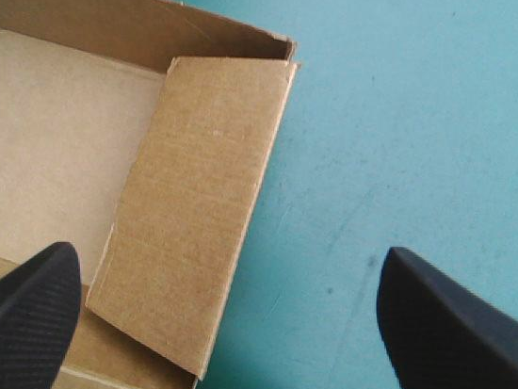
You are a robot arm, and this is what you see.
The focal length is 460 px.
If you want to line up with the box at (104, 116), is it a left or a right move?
Left, I think.
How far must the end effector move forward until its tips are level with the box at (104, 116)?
About 0.259 meters, forward only.
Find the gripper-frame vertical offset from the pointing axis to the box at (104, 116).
Move the gripper 0.030 meters down.
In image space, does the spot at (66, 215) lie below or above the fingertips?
In the image, the spot at (66, 215) is above the fingertips.
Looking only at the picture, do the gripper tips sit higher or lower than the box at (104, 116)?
In the picture, the gripper tips appear lower than the box at (104, 116).
